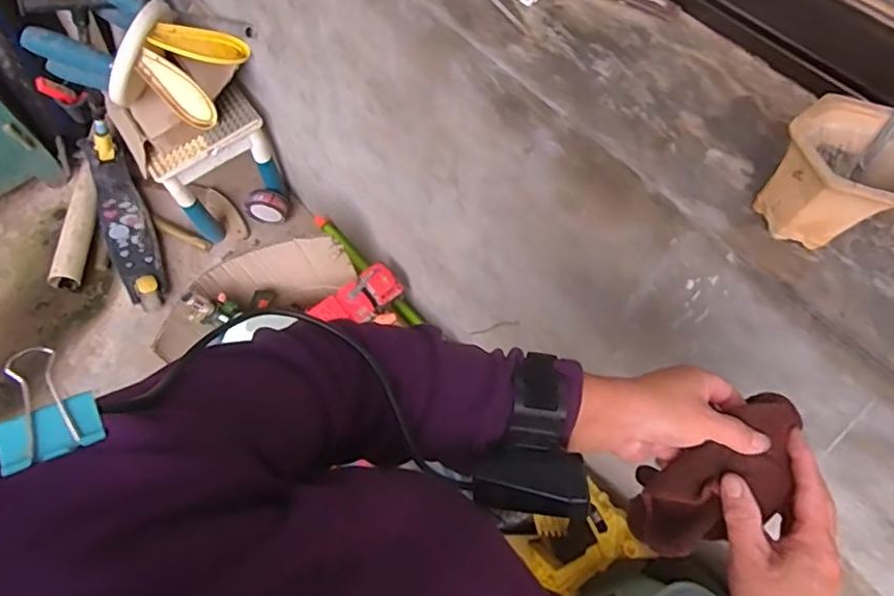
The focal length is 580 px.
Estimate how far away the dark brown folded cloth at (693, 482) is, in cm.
41.7
